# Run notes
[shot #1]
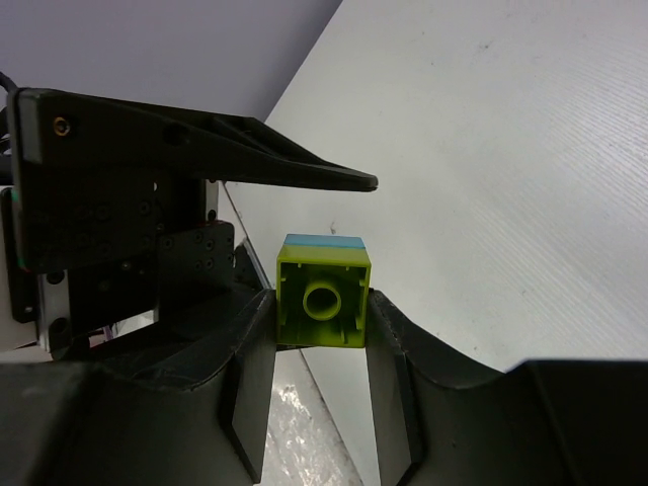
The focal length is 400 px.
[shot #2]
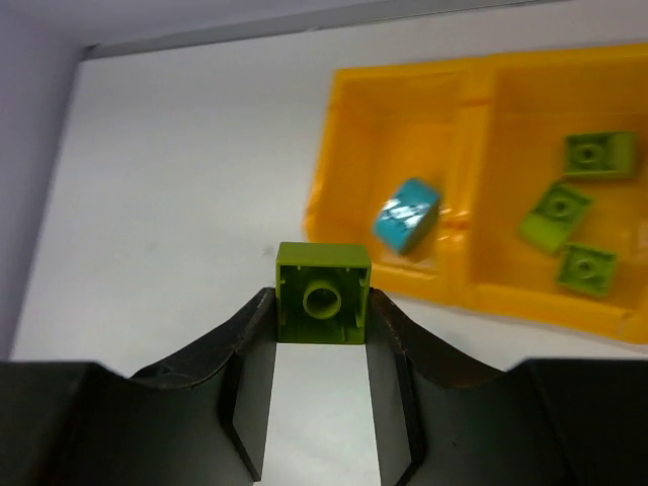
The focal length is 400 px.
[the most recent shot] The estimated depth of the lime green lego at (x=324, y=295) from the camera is 5.6 in.
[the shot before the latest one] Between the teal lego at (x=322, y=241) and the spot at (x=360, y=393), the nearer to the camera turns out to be the teal lego at (x=322, y=241).
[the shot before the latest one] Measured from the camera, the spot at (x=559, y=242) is 13.3 in away.
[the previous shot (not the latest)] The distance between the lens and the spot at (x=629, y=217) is 12.0 in.
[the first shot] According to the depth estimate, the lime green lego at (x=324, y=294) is 5.6 in from the camera.
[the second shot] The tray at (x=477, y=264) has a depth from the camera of 11.8 in.
